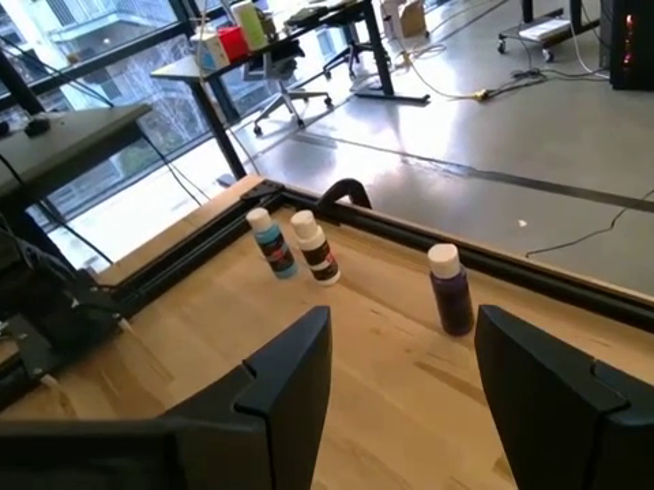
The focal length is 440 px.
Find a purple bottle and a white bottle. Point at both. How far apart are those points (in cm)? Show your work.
Purple bottle: at (448, 278), depth ~ 40.1 cm
White bottle: at (309, 232), depth ~ 51.8 cm
Difference across the image ~ 14.9 cm
Depth difference = 51.8 - 40.1 = 11.7 cm
Straight-line distance = sqrt(difference across the image**2 + depth difference**2) = sqrt(14.9**2 + 11.7**2) = 18.9 cm
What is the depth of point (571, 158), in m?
2.145
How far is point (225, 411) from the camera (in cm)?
5.7
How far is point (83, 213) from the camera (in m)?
3.294
